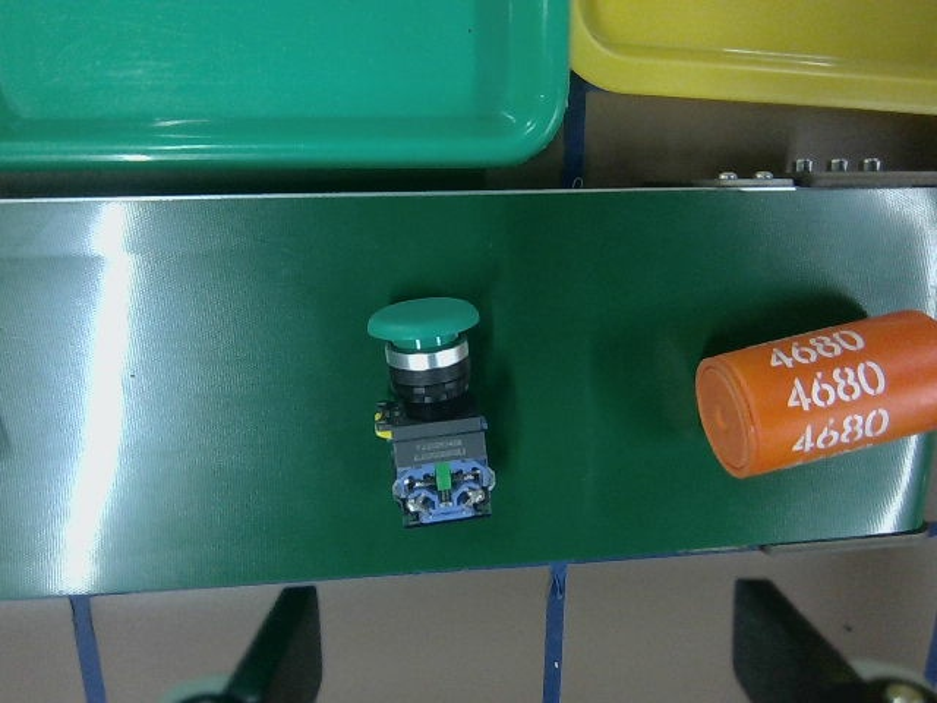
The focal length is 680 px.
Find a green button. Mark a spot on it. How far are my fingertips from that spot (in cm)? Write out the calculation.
Where the fingertips would meet: pixel (521, 596), depth ≈ 16.0 cm
Green button: pixel (428, 322), depth ≈ 23.1 cm
Forward = object depth - fingertip depth = 23.1 - 16.0 = 7.1 cm
Right of the fingertips ≈ -2.6 cm
Down from the fingertips ≈ -6.7 cm
Straight-line distance = √(forward² + right² + down²) = √(7.1² + (-2.6)² + (-6.7)²) = 10.1 cm
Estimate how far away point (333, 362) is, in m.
0.25
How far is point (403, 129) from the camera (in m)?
0.28
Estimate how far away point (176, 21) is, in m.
0.28
